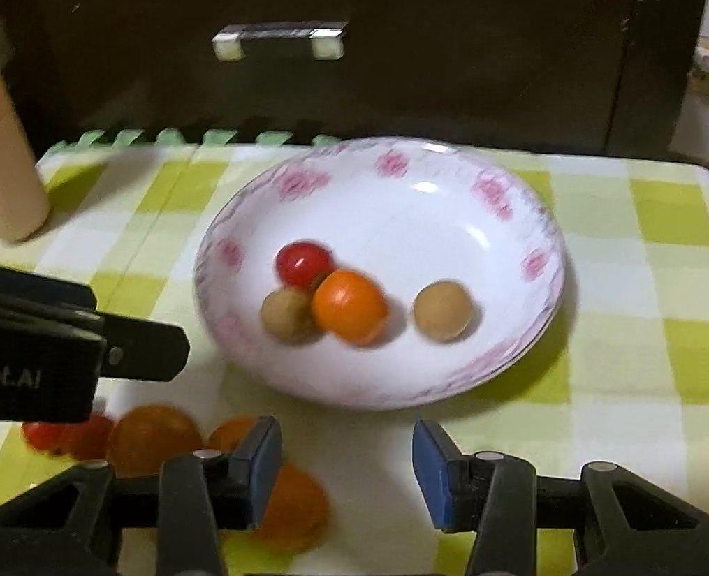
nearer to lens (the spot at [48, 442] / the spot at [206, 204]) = The spot at [48, 442].
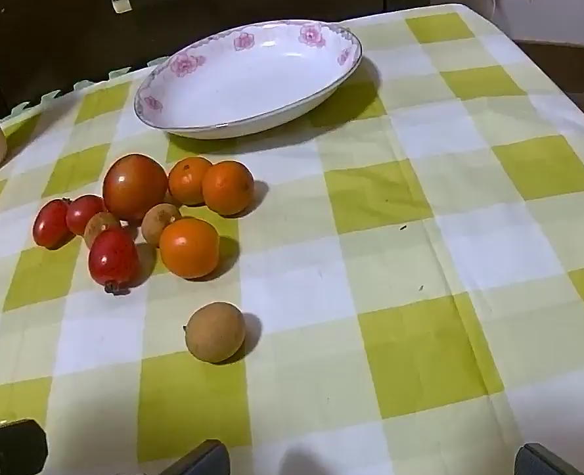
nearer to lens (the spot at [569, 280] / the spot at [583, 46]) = The spot at [569, 280].
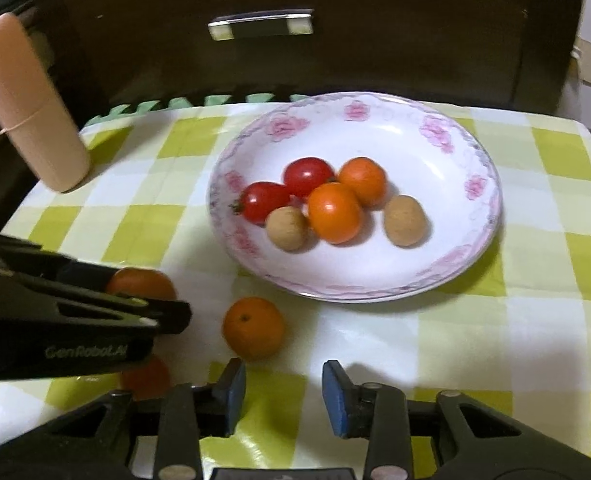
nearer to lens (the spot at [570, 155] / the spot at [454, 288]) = The spot at [454, 288].
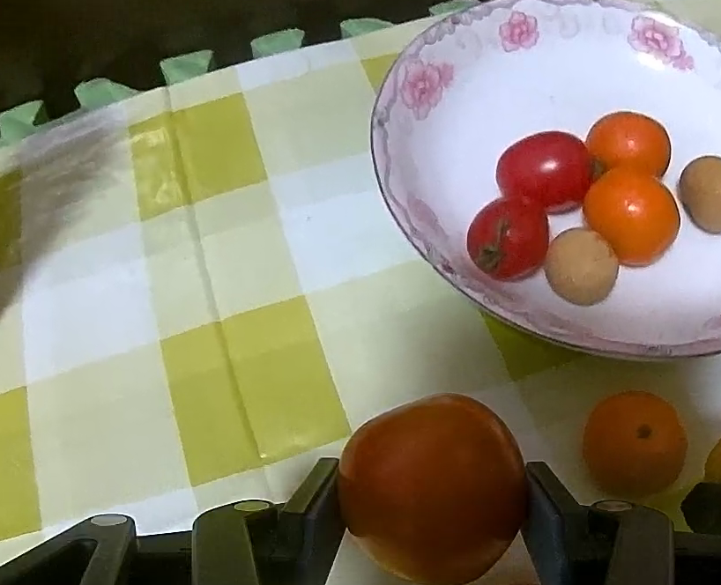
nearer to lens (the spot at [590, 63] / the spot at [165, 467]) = The spot at [165, 467].
